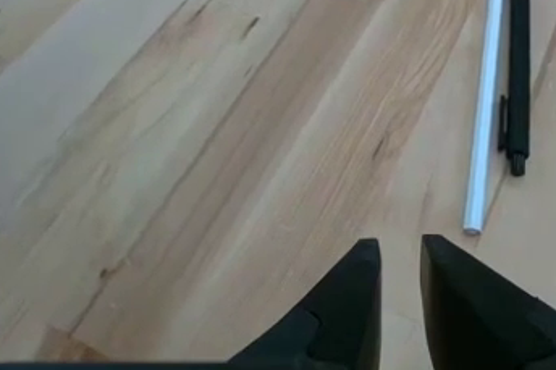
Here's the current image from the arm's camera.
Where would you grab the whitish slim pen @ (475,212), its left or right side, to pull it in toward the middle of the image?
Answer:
Left.
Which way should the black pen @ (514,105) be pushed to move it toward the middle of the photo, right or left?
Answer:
Left.
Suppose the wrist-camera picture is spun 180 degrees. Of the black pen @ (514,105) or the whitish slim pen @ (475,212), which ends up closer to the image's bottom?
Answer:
The black pen.
